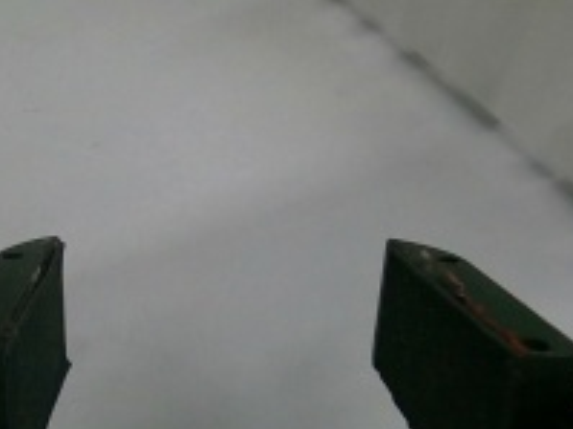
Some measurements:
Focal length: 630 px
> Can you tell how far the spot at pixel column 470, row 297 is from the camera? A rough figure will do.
9 centimetres
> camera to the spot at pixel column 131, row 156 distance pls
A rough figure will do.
21 centimetres
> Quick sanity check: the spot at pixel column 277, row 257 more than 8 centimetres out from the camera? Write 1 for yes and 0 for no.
1
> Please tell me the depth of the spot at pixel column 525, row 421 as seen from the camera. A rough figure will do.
8 centimetres
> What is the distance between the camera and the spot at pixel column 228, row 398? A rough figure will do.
16 centimetres
